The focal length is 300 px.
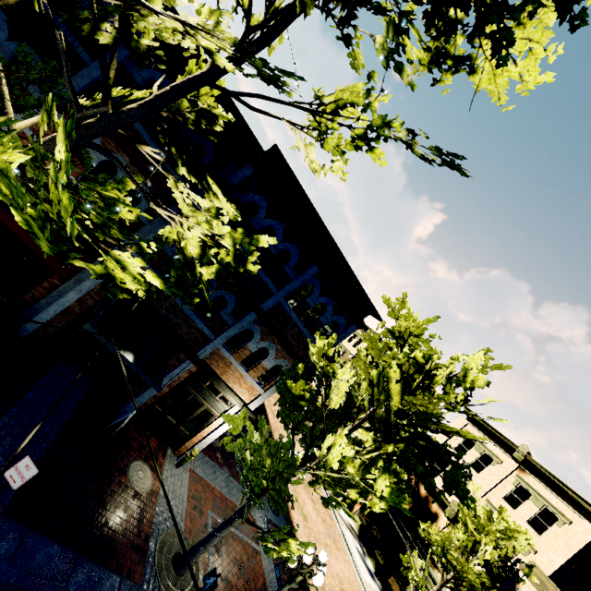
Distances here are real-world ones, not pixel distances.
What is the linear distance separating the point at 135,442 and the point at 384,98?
12.5 metres

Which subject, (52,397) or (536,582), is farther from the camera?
(536,582)

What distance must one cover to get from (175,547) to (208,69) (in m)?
12.4

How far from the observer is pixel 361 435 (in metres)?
9.41

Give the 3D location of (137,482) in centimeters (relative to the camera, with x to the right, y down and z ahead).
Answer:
(-488, 576, 910)

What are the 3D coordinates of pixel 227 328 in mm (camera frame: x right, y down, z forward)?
(-2455, 1186, 10688)

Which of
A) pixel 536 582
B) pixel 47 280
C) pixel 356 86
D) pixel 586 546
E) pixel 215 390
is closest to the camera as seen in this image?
pixel 356 86

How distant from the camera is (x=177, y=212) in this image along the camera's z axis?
9.12 meters

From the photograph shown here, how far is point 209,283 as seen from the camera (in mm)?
7121

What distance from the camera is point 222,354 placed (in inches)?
428

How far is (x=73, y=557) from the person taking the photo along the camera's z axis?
6.41 m

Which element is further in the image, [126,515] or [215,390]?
[215,390]

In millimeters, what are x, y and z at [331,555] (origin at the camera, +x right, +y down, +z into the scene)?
(2289, 16315, 18547)

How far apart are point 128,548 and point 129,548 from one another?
4 cm

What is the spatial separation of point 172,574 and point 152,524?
1375 millimetres

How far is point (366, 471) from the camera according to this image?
7.04 metres

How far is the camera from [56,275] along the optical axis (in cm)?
931

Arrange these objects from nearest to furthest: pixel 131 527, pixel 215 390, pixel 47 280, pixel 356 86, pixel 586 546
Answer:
pixel 356 86 < pixel 131 527 < pixel 47 280 < pixel 215 390 < pixel 586 546

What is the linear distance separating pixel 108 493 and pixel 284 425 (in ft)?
16.8

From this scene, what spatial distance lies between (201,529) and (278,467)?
4.92 m

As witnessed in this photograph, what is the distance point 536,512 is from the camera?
20.7 meters

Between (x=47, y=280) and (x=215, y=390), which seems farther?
(x=215, y=390)

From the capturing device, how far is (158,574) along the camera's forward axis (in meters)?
7.79
